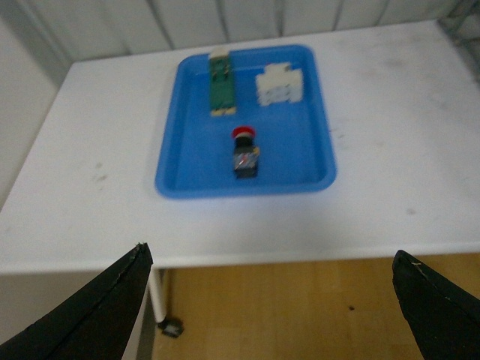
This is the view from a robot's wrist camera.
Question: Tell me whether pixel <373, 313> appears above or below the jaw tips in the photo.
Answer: Below.

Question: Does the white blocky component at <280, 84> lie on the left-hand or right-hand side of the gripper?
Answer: Right.

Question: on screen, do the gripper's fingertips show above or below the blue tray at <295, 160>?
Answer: Below.

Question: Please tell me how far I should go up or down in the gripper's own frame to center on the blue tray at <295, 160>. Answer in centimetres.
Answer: Down: 13.0 centimetres.

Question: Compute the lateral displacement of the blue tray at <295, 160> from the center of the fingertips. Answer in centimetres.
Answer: Right: 7.8 centimetres.

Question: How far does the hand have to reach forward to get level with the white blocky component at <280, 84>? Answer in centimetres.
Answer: Approx. 44.4 centimetres.

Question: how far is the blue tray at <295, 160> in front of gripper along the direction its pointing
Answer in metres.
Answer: Approx. 0.339 metres.

